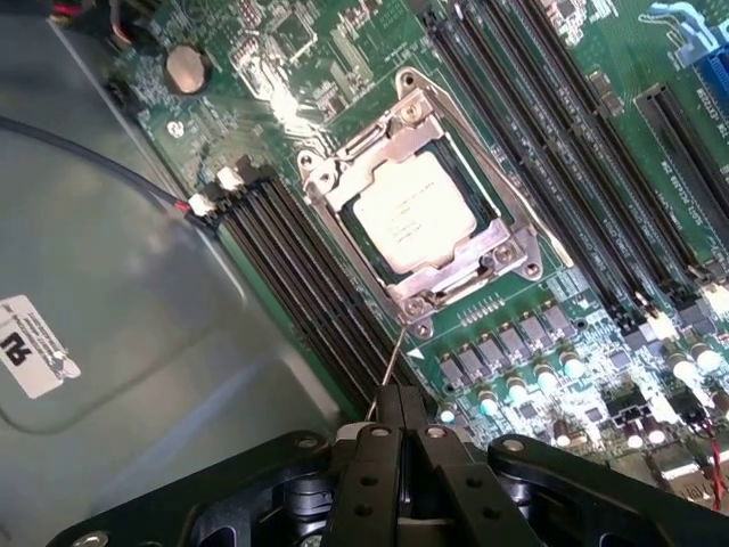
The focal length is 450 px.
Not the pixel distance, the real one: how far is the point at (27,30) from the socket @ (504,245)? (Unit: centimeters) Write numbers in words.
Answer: Twenty-three centimetres
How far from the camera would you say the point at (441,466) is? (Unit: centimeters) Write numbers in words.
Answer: Nine centimetres
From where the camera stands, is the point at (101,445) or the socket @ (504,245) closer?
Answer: The point at (101,445)
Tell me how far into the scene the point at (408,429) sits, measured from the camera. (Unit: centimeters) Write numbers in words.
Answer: Twelve centimetres
